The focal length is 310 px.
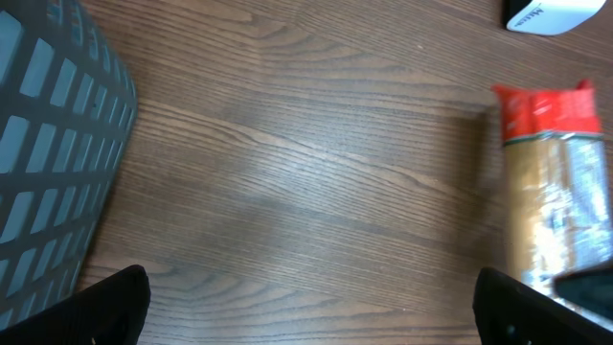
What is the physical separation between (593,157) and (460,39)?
0.199 metres

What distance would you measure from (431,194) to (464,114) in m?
0.108

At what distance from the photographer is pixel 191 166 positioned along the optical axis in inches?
12.93

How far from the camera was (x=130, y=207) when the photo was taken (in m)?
0.319

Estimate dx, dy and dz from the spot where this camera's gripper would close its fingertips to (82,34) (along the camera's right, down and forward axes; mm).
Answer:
(-125, -111, 77)

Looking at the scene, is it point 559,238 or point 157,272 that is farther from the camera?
point 157,272

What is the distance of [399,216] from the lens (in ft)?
1.207

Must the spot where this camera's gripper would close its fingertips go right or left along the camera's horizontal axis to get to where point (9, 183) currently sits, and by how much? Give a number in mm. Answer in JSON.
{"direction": "left", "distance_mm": 139}

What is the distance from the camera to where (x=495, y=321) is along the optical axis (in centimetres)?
7.9

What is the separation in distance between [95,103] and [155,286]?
0.201 metres

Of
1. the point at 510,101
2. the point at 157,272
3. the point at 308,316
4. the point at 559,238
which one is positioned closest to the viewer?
the point at 559,238

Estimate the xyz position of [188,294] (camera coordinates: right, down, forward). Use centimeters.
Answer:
(-12.7, 12.8, 32.8)

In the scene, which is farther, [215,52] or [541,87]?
[541,87]

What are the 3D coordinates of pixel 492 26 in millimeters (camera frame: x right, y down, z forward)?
(235, -187, 392)

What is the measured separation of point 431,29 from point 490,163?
0.182 metres

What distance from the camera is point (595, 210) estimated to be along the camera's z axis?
0.888 ft

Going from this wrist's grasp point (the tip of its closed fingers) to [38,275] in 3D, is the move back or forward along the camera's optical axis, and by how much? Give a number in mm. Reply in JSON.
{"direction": "forward", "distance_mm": 105}

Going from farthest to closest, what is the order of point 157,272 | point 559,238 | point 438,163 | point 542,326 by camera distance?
point 438,163 > point 157,272 > point 559,238 > point 542,326

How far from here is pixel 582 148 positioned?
272 mm

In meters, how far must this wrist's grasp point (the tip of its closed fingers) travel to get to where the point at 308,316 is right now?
0.284

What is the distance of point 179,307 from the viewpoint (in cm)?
32.6

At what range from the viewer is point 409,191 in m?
0.370

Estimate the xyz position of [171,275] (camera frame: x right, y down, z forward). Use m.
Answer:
(-0.143, 0.107, 0.325)

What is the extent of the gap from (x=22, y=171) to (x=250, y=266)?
8.96 inches

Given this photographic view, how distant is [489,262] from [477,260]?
18 millimetres

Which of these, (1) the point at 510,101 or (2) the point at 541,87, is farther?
(2) the point at 541,87

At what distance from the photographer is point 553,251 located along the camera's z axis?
0.883ft
